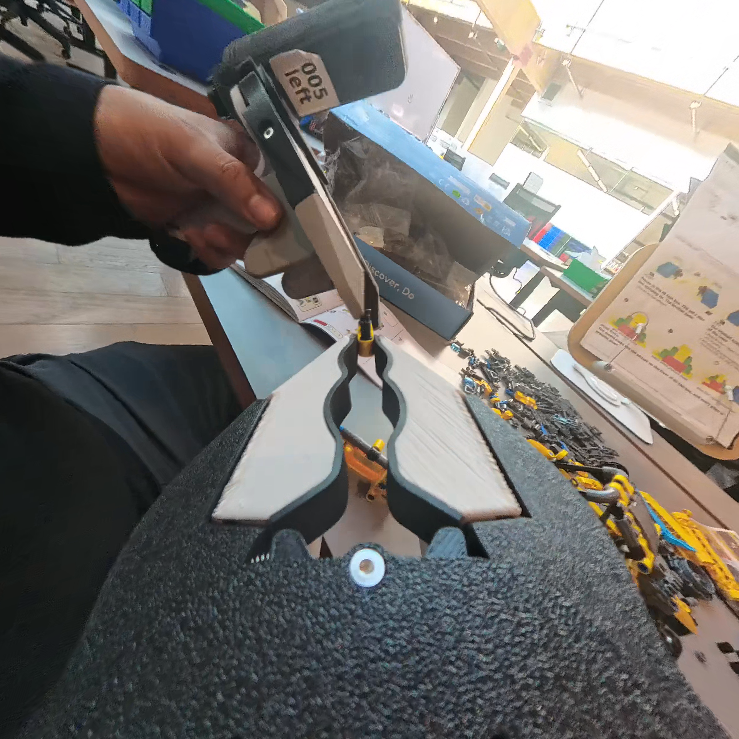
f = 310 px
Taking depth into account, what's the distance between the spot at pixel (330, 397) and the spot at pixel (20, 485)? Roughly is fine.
6 in.
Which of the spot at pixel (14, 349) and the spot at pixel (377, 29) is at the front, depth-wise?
The spot at pixel (377, 29).
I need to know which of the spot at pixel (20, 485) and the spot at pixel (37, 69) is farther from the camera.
The spot at pixel (37, 69).
